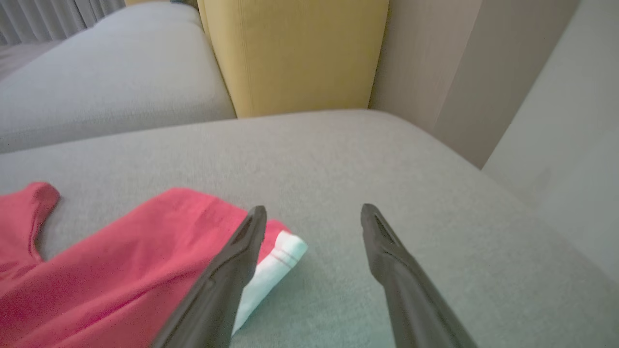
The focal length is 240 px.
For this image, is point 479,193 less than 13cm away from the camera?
No

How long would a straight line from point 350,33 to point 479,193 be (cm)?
36.7cm

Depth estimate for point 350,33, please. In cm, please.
44.1cm

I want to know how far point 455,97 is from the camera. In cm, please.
41.9cm

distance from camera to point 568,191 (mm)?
446mm

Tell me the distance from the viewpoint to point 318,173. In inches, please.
10.3in

